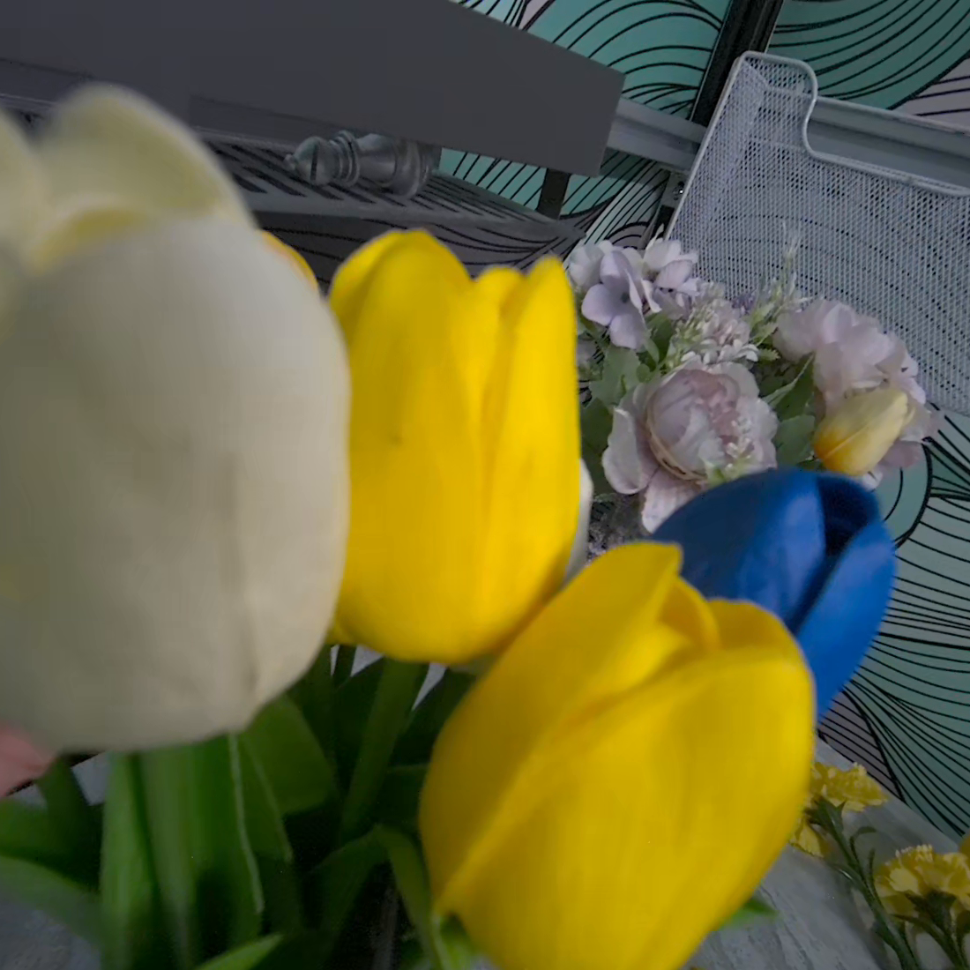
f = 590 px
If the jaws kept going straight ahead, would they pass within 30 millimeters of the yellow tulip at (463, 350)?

no

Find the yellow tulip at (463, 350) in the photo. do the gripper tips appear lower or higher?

lower

